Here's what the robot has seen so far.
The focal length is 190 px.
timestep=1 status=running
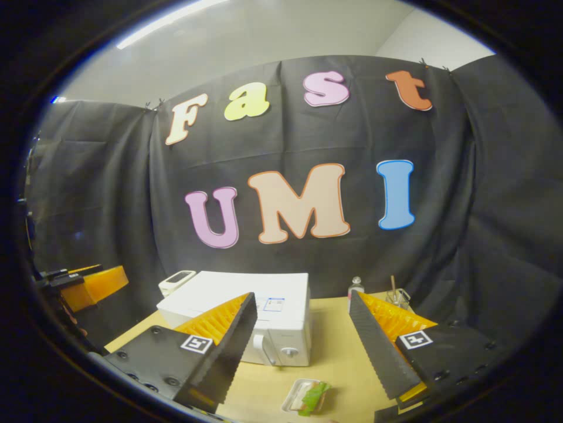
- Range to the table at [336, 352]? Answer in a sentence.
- From the lens, the table at [336, 352] is about 16.6in away.
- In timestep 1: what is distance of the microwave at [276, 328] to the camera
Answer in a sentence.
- The scene depth at the microwave at [276, 328] is 13.3in.
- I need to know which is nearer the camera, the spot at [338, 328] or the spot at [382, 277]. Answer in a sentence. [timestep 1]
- Out of the spot at [338, 328] and the spot at [382, 277], closest to the camera is the spot at [338, 328].
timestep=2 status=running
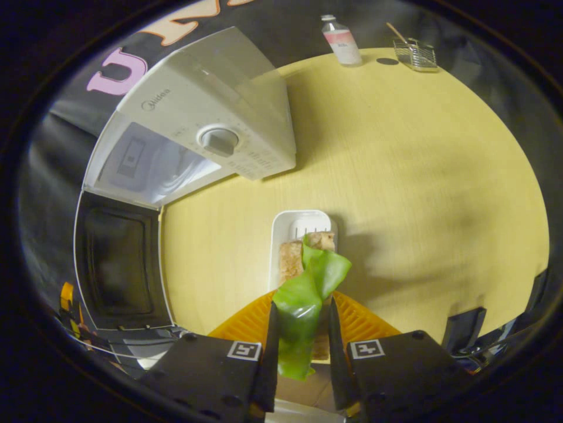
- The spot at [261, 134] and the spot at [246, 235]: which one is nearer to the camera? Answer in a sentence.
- Comparing the spot at [261, 134] with the spot at [246, 235], the nearer to the camera is the spot at [261, 134].
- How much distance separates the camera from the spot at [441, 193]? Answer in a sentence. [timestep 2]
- From the lens, the spot at [441, 193] is about 7.2in away.
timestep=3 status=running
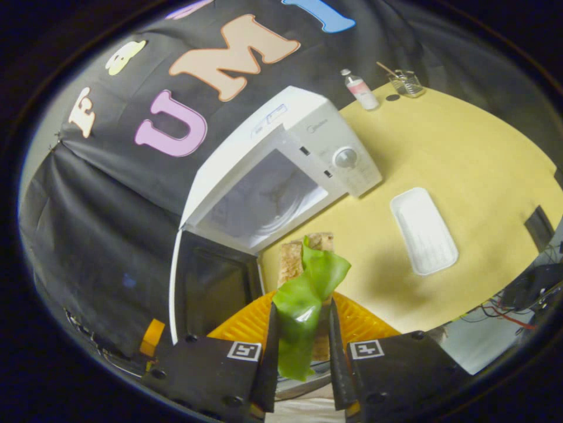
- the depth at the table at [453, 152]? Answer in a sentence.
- From the lens, the table at [453, 152] is about 10.6in away.
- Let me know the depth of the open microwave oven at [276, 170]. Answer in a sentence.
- The estimated depth of the open microwave oven at [276, 170] from the camera is 24.2in.
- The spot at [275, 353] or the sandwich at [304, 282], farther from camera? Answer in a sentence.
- Of the spot at [275, 353] and the sandwich at [304, 282], the one with the larger depth is the sandwich at [304, 282].
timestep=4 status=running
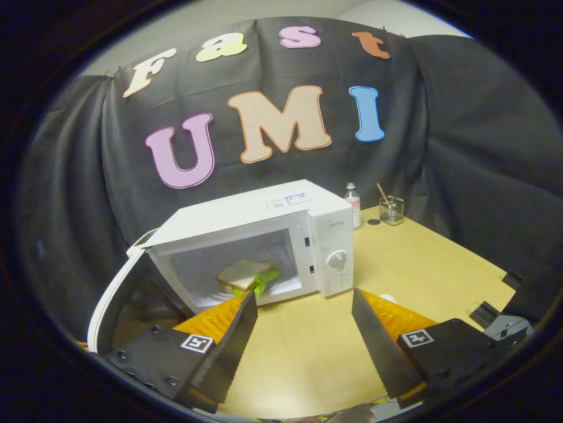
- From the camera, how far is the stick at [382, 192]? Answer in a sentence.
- Relative to the camera, the stick at [382, 192] sits at a depth of 27.8in.
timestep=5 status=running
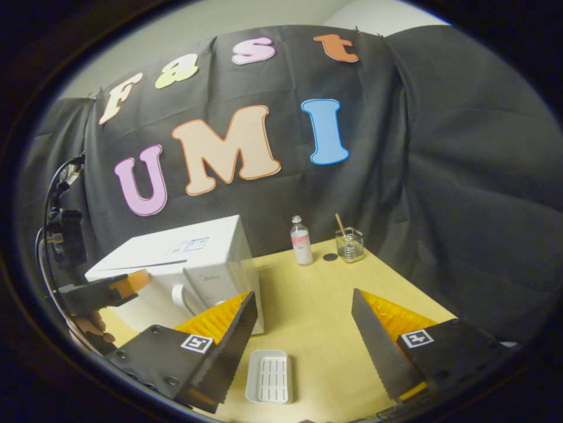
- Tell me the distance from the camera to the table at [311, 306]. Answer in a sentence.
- The distance between the camera and the table at [311, 306] comes out to 17.0in.
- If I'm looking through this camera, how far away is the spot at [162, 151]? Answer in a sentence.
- The spot at [162, 151] has a depth from the camera of 23.5in.
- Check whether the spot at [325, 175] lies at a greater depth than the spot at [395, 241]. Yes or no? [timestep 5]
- no
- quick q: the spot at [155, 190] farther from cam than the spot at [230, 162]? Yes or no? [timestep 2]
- yes
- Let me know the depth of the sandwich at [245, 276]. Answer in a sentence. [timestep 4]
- The distance between the lens and the sandwich at [245, 276] is 16.7in.
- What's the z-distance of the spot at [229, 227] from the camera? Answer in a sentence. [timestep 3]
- The spot at [229, 227] has a depth from the camera of 20.5in.
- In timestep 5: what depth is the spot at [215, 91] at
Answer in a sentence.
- Relative to the camera, the spot at [215, 91] sits at a depth of 21.7in.
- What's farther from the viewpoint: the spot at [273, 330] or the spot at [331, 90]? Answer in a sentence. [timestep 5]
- Looking at the spot at [273, 330] and the spot at [331, 90], the one further back is the spot at [331, 90].
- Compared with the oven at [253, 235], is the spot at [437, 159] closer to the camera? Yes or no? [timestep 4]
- no
